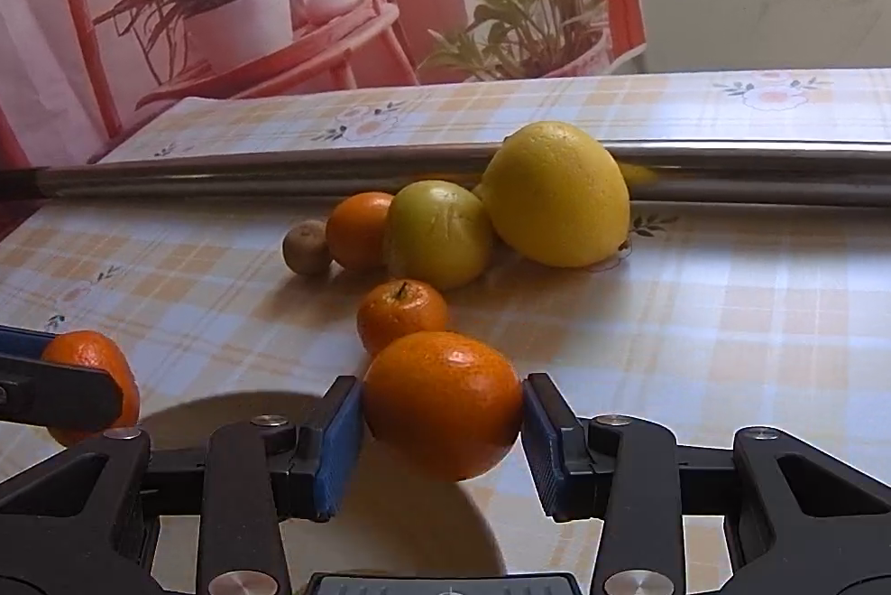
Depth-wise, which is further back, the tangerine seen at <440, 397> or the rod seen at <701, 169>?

the rod

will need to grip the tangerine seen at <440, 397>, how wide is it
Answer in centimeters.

3.2 cm

